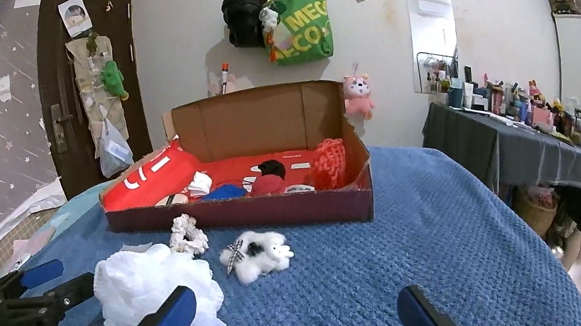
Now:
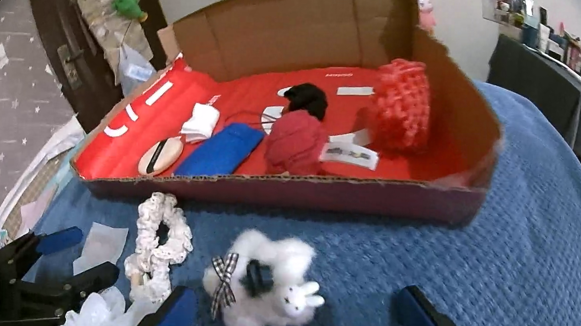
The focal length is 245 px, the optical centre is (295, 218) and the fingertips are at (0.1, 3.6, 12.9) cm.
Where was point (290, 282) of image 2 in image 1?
[274, 246]
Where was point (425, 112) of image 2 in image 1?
[342, 166]
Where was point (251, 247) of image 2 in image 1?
[249, 237]
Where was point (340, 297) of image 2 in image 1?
[302, 255]
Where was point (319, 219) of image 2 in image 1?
[285, 226]
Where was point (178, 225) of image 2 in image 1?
[199, 233]
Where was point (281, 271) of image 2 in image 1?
[268, 243]
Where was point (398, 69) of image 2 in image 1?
[326, 144]
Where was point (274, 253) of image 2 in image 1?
[263, 237]
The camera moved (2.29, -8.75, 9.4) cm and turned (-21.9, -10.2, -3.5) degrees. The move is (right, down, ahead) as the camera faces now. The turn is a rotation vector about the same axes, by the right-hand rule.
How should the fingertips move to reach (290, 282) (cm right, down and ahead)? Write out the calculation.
Same point in image 1: (274, 246)
Lens distortion: small
Corrected for the turn = (274, 246) rotated by (21.9, 10.2, 3.5) degrees = (320, 150)
Parallax in y = 150 - 282 = -132 px
Pixels from centre = 150 - 218 = -68 px
Depth = (focal length * move down - pixels from centre * move ahead) / parallax = (245 * (-8.75) - (-68) * 9.4) / (-132) = (-2143.75 - (-639.2)) / (-132) = -1504.55 / (-132) = 11.4 cm
Right of the camera = (x - centre x) * depth / focal length = (290 - 295) * 11.4 / 245 = -0.2 cm
Down from the camera = (y - centre y) * depth / focal length = (282 - 218) * 11.4 / 245 = 3.0 cm
From the fingertips = (right, down, depth) - fingertips = (-0.2, 3.0, 11.4) - (0.1, 3.6, 12.9) = (-0.3, -0.6, -1.5) cm
If I closed now, would that point be between the fingertips? yes
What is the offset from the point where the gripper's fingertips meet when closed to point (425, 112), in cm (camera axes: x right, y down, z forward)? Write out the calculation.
Same point in image 1: (342, 166)
Lens distortion: too large to triangulate
Estimated depth ≈ 13.1 cm
Right of the camera ≈ 8.4 cm
Down from the camera ≈ -6.9 cm
From the fingertips = (right, down, depth) - fingertips = (8.4, -6.9, 13.1) - (0.1, 3.6, 12.9) = (8.3, -10.5, 0.2) cm
If I closed now, would that point be between the fingertips? no
